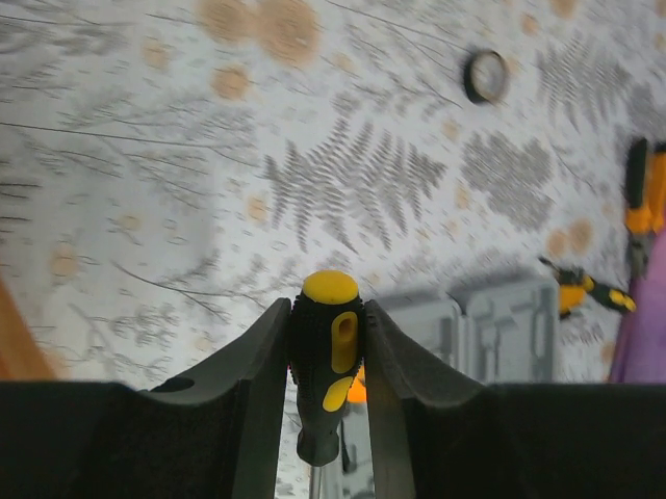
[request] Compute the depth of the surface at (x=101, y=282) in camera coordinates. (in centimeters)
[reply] 23 cm.
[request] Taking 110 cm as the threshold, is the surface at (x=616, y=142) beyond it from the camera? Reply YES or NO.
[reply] NO.
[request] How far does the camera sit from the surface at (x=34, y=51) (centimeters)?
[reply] 21 cm.
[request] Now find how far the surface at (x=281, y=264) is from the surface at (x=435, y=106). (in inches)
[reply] 7 in.
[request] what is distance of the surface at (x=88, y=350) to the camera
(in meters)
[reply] 0.24 m.
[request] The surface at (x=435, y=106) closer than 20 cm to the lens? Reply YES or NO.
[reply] NO.
